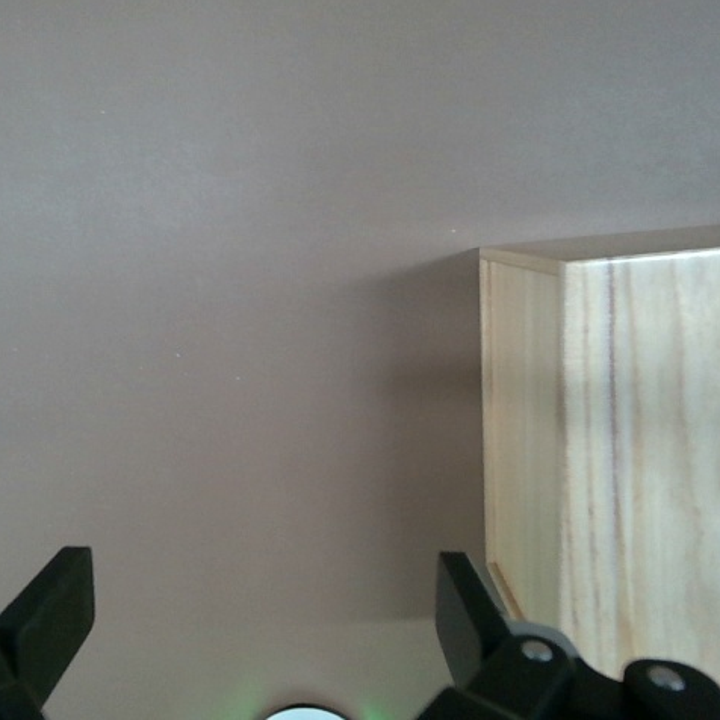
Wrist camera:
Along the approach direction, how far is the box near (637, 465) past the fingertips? Looking down the gripper's axis, the fingertips are behind the box near (637, 465) by 221 millimetres.
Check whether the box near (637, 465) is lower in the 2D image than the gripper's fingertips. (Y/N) N.
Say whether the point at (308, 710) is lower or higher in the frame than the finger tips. In the frame, the point at (308, 710) appears lower than the finger tips.
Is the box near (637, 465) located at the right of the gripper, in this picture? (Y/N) Y.
